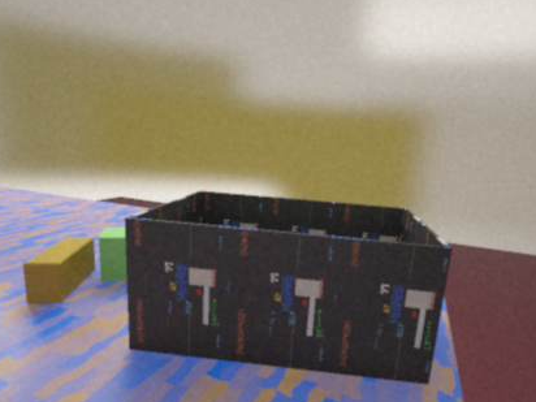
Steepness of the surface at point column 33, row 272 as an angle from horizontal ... 90°
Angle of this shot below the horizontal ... 10°
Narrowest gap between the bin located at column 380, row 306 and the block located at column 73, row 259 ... 0.113m
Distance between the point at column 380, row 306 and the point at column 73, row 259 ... 0.350m
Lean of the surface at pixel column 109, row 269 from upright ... 0°
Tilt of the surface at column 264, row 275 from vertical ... 0°
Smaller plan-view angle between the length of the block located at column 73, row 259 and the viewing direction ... 6°
